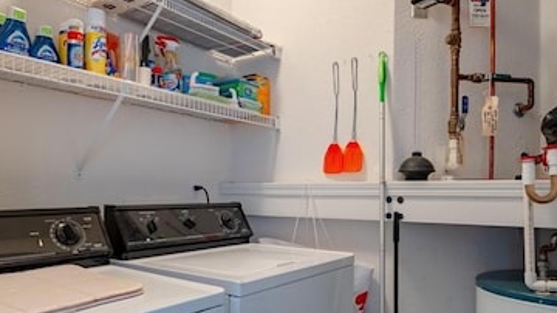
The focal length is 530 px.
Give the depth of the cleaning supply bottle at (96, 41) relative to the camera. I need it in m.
1.6
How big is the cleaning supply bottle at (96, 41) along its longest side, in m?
0.2
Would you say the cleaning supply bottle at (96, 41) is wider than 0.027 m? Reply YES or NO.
YES
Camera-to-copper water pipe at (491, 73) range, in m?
2.0
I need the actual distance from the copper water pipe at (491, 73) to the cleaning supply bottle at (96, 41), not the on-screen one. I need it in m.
1.5
